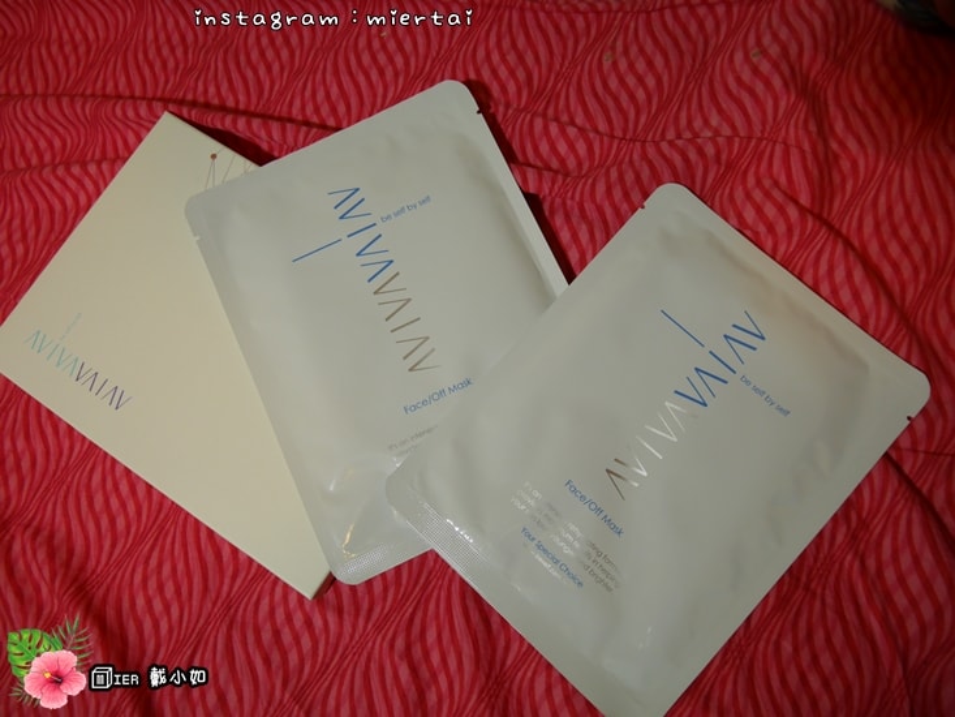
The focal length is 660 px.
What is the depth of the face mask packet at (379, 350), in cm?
27.3
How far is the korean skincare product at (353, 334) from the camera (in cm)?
27.3
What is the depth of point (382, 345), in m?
0.268
